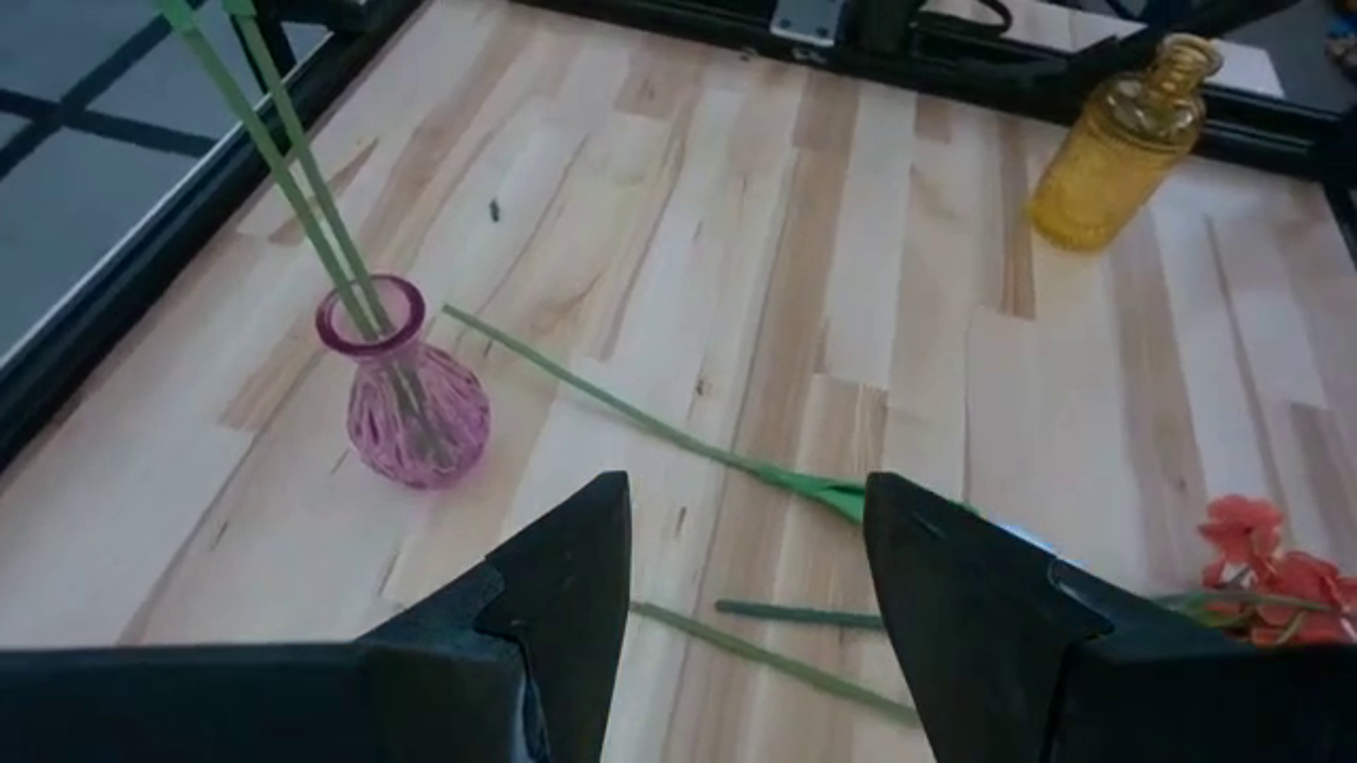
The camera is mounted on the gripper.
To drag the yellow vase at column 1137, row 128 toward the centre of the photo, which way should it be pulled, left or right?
left
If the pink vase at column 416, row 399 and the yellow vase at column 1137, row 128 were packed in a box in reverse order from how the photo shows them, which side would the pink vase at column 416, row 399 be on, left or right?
right
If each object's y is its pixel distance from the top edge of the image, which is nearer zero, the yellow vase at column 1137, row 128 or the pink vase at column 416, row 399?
the yellow vase
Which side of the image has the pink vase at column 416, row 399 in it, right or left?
left
